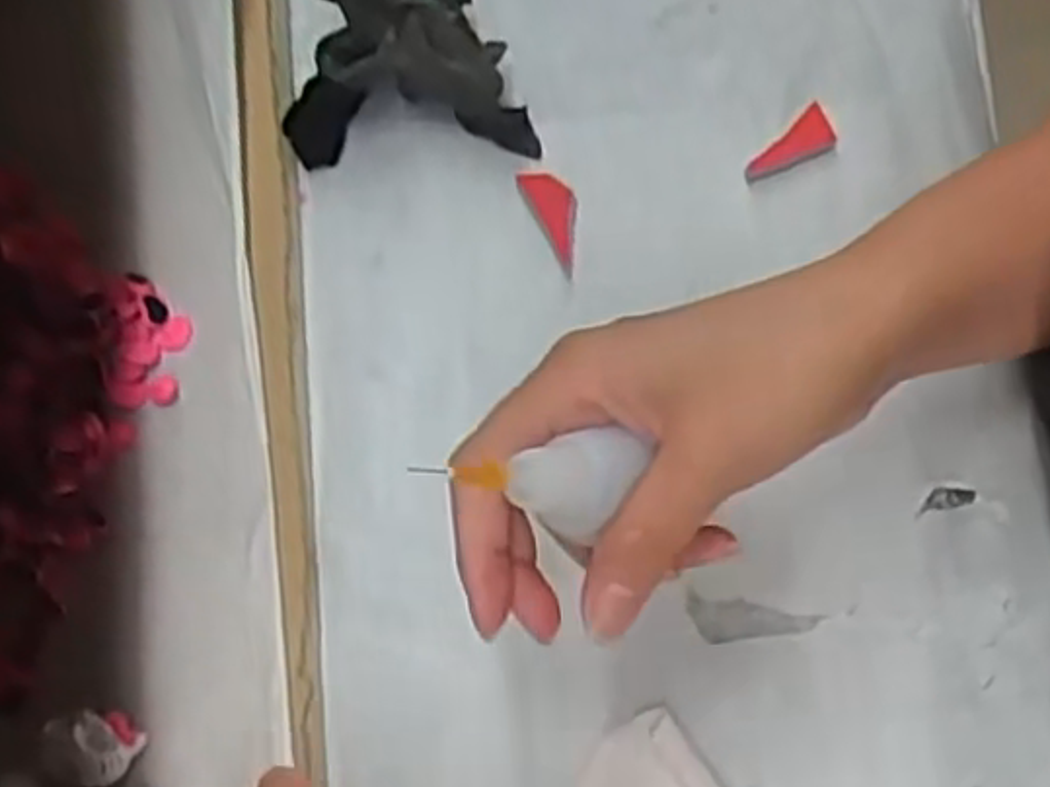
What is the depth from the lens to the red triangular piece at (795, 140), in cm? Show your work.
Opposite edges: (747, 184), (824, 109)
Real span across the view ≈ 3.6 cm
Apparent span = √((824 - 747)² + (184 - 109)²) = 107 px
Focal length ≈ 1200 px
Distance = focal length × real span / apparent span = 1200 × 3.6 / 107 = 40.4 cm
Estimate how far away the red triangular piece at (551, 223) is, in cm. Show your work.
Opposite edges: (517, 174), (572, 274)
Real span across the view ≈ 3.8 cm
Apparent span = √((572 - 517)² + (274 - 174)²) = 114 px
Distance = focal length × real span / apparent span = 1200 × 3.8 / 114 = 40.0 cm
